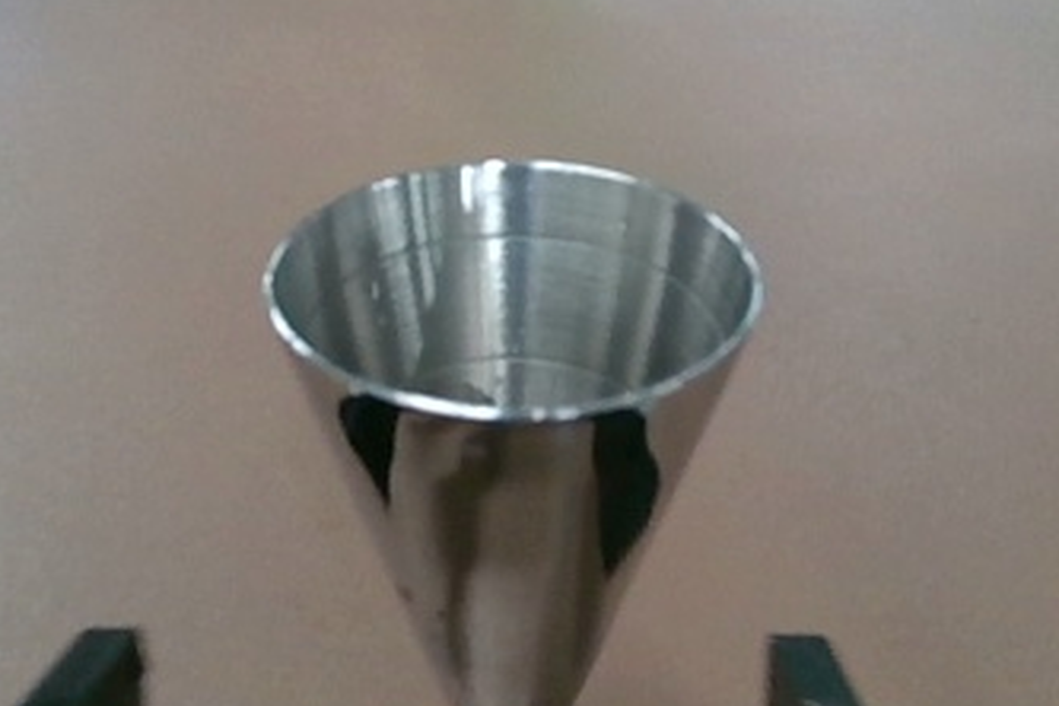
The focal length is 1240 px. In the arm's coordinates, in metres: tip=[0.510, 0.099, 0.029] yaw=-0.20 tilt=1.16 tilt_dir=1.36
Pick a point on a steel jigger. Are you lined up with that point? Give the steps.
Steel jigger: at (513, 380)
Spot straight below the gripper: (459, 696)
Offset right in the picture ≈ 0.008 m
Offset up in the picture ≈ 0.026 m
Picture right, in the arm's axes = (cos(yaw), sin(yaw)) = (cos(-0.20), sin(-0.20)) = (0.980, -0.199)
Picture up, in the arm's axes = (-sin(yaw), cos(yaw)) = (0.199, 0.980)
Move = offset right · picture right + offset up · picture up = 0.008 · (0.980, -0.199) + 0.026 · (0.199, 0.980) = (0.013, 0.024) m
Target = tip + move = (0.510, 0.099) + (0.013, 0.024) = (0.523, 0.123) m
Distance to move = √(0.013² + 0.024²) = 0.027 m
Lined up (within 0.02 m)? 0.027 ≥ 0.02, so no
